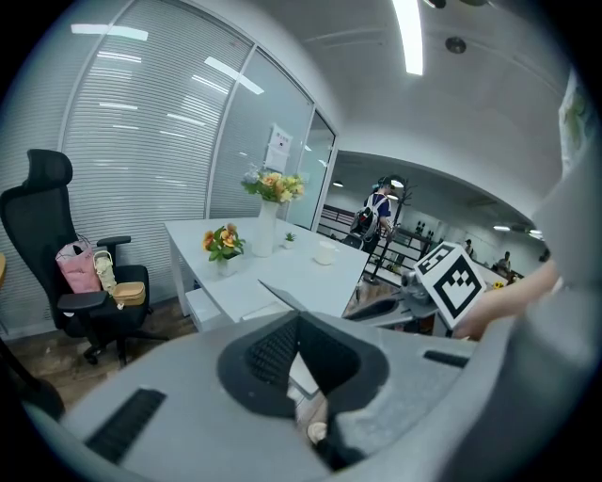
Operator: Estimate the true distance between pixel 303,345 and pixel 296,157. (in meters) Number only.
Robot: 1.94
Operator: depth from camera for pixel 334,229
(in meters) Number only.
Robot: 3.44
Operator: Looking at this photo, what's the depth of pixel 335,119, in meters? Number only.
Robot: 1.95
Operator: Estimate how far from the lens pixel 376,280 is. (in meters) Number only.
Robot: 2.38
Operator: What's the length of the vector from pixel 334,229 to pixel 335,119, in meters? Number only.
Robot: 2.35
